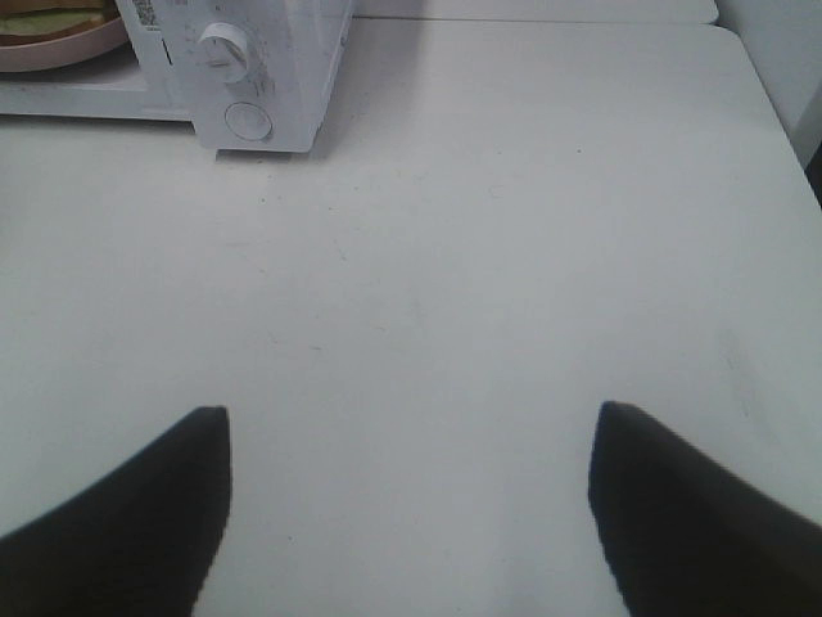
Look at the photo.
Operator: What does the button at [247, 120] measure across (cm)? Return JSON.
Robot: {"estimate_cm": 3.6}
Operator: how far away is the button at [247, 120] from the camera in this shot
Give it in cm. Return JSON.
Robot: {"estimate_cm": 50.6}
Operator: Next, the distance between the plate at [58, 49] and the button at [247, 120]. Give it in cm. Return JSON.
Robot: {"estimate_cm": 16.4}
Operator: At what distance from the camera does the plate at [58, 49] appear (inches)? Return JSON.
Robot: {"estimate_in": 20.3}
